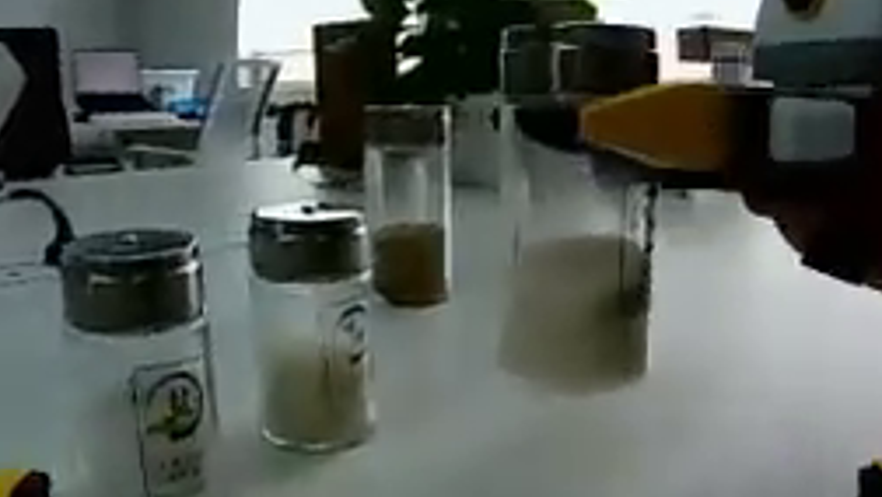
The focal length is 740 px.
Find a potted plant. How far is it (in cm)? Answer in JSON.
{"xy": [442, 12], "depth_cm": 103.9}
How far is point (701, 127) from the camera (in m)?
0.209
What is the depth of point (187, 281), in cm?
20.3
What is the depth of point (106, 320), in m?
0.185
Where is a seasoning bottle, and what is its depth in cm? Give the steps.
Pixel: (309, 250)
Opposite edges: (255, 328), (364, 326)
Apparent size = sqrt((364 - 255)^2 + (328 - 326)^2) = 109 px
Real size: about 4.0 cm
Depth = focal length * real size / apparent size = 740 * 4.0 / 109 = 27.2 cm
